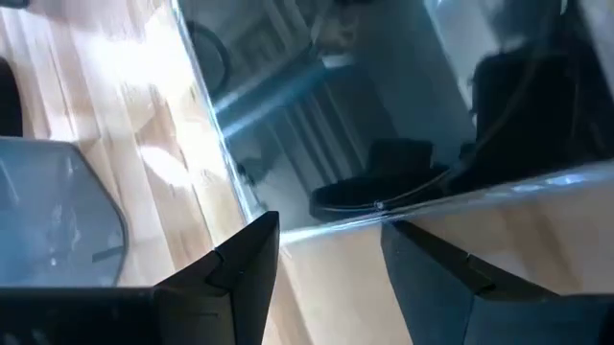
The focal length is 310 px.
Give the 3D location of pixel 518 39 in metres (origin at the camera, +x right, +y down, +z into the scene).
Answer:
(0.054, -0.035, 0.079)

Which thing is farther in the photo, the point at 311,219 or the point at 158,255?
the point at 158,255

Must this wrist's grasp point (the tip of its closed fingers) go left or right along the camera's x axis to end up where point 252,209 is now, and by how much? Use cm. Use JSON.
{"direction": "left", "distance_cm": 3.6}

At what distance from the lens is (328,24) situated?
0.108 meters

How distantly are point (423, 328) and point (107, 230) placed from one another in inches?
8.46

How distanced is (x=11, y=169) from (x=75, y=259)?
0.081 meters

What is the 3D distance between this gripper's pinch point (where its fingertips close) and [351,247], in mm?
12

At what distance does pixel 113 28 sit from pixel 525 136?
0.780 ft

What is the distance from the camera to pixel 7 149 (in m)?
0.217

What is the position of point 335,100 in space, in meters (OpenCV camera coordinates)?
(0.009, -0.027, 0.110)

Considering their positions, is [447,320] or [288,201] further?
[288,201]

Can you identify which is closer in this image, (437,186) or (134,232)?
(437,186)

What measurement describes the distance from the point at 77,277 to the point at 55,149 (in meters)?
0.112

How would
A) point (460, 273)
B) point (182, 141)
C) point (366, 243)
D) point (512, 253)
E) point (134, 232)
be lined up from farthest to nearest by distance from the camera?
1. point (134, 232)
2. point (182, 141)
3. point (366, 243)
4. point (512, 253)
5. point (460, 273)

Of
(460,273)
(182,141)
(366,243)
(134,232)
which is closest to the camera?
(460,273)

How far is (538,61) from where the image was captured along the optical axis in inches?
3.03

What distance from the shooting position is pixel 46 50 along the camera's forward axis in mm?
271

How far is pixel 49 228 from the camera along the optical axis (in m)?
0.193

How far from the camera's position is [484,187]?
3.44 inches

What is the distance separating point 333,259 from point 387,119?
58mm

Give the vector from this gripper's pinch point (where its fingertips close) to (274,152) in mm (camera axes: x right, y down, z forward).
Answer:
(-24, -29, 19)

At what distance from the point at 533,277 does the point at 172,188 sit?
173mm

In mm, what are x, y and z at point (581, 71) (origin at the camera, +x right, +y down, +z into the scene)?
(65, -25, 73)

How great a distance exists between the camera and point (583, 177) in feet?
0.250

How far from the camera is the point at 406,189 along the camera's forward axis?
0.324ft

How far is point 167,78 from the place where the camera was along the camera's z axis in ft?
0.569

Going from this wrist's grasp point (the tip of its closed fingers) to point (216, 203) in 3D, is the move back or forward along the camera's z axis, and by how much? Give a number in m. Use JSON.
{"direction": "forward", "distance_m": 0.049}
